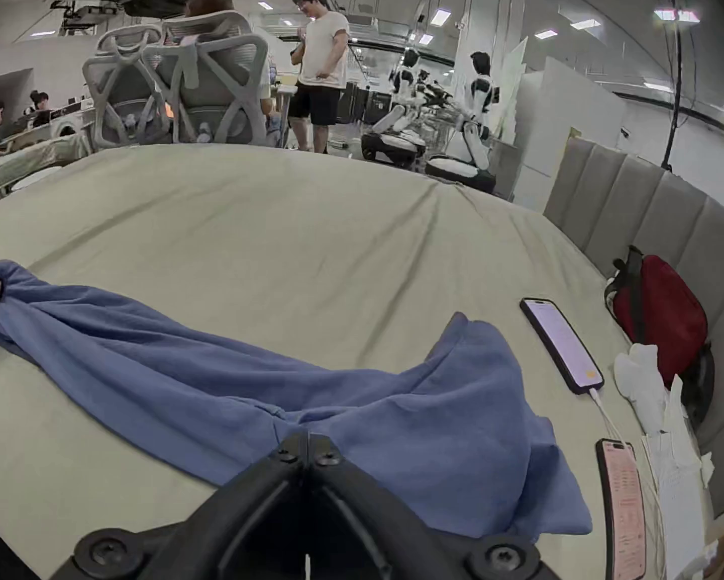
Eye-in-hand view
**Compared to the spot at pixel 179,469, how much farther from the lens is the spot at pixel 397,246 in cm?**
30.9

**From where this photo was taken, how far away is the spot at pixel 495,145 in cm?**
291.7

**Need the farther of the spot at pixel 219,324 and the spot at pixel 362,256 from the camera.**
spot at pixel 362,256

**Which has the lower depth value, the spot at pixel 399,130 or the spot at pixel 253,322?**
spot at pixel 253,322

